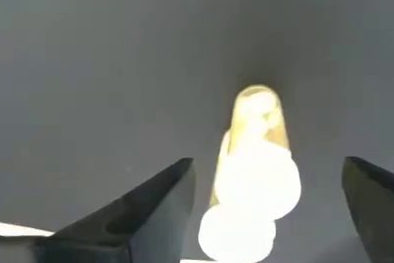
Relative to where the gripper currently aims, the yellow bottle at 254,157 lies 5 millimeters to the left and 5 millimeters up.
